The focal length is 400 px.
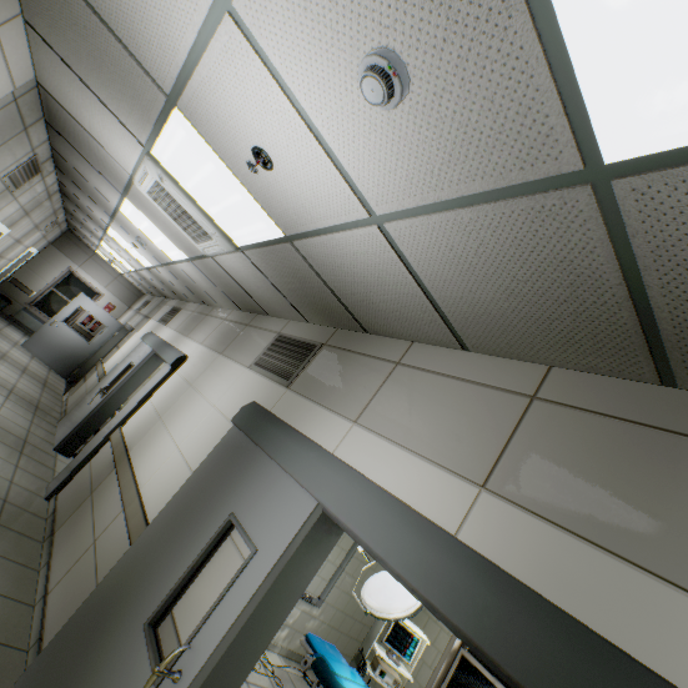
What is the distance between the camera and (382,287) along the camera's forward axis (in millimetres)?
2399

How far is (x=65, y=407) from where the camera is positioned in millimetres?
8757

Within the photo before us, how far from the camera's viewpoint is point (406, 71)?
3.83ft

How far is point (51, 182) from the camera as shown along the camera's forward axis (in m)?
6.79

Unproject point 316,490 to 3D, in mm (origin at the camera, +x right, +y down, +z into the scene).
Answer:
(-145, 789, 2211)

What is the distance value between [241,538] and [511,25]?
2.73 meters

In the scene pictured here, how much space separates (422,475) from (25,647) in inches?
133

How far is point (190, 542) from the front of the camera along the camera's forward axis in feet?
8.82

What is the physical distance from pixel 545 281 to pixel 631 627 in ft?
3.69

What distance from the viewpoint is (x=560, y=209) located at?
1212mm

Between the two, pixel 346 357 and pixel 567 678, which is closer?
pixel 567 678

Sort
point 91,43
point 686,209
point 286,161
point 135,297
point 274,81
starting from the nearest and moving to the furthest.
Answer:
point 686,209 → point 274,81 → point 286,161 → point 91,43 → point 135,297

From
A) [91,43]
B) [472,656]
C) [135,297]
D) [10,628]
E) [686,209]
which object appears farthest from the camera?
[135,297]

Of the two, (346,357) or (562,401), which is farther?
(346,357)

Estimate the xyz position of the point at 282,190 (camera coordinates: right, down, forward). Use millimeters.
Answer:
(-342, -869, 2233)

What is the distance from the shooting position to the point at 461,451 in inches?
76.8

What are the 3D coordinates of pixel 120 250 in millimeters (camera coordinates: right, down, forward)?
(-4935, -2091, 8966)

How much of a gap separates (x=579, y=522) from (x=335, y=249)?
1.79 meters

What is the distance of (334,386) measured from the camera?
3024 millimetres

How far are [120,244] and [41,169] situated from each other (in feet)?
8.24

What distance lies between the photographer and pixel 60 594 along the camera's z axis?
3445 millimetres

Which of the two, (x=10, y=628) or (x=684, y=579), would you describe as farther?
(x=10, y=628)

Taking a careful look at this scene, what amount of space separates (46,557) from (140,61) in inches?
175
